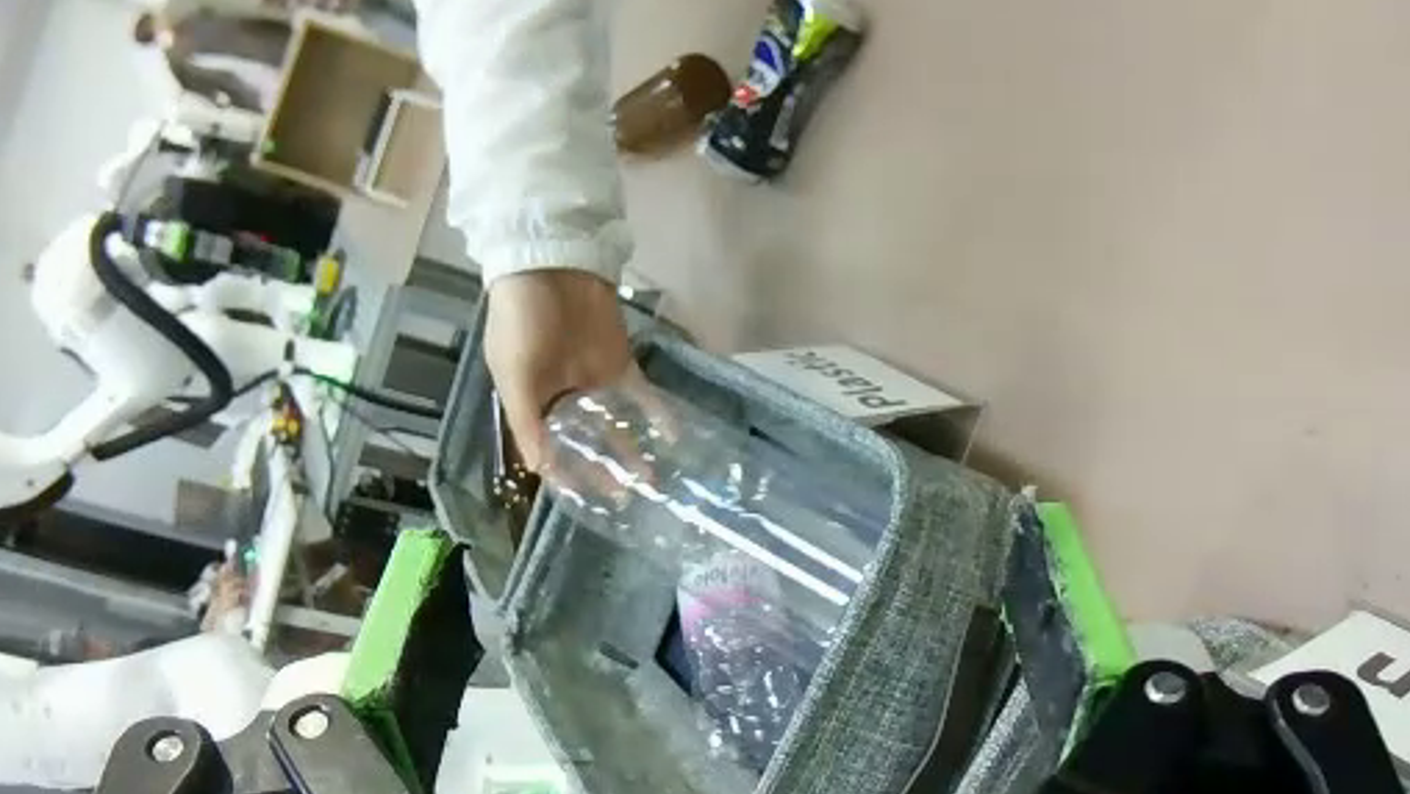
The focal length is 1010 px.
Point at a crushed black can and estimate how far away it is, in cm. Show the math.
Location: (811, 34)
Endpoints: (751, 68), (817, 103)
Span in pixels = √((817 - 751)² + (103 - 68)²) = 75 px
True span ≈ 4.9 cm
Distance = focal length × true span / span in pixels = 1010 × 4.9 / 75 = 66.0 cm
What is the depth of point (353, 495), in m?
2.34
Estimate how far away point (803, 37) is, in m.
0.62
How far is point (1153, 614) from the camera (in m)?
0.35
